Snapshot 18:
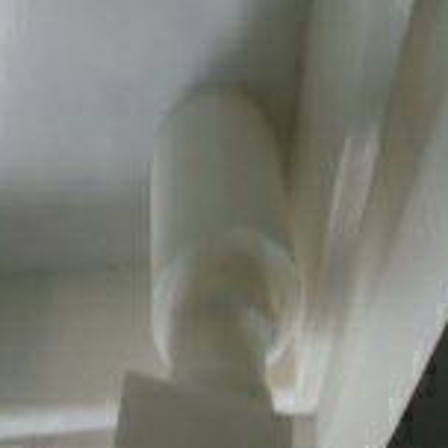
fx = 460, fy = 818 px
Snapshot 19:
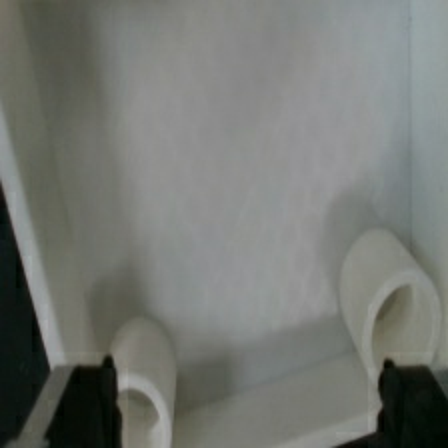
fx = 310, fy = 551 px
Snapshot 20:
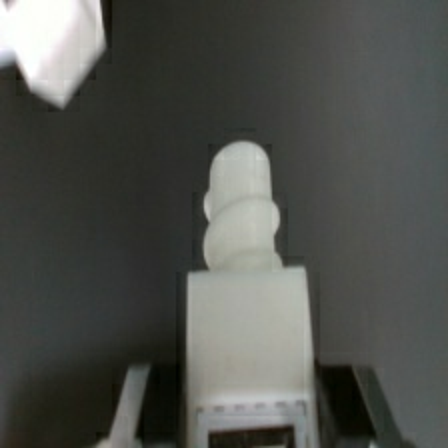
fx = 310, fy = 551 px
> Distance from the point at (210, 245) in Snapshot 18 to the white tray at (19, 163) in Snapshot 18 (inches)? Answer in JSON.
{"result_in": 2.1}
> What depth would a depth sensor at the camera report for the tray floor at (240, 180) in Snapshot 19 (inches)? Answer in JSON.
{"result_in": 5.6}
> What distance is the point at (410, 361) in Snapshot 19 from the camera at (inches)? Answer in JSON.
{"result_in": 5.8}
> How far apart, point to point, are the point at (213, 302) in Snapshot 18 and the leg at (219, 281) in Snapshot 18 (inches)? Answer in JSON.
{"result_in": 0.1}
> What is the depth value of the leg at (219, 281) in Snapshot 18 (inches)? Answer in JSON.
{"result_in": 3.6}
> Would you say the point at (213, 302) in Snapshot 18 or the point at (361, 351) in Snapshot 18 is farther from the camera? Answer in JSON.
{"result": "point at (361, 351) in Snapshot 18"}
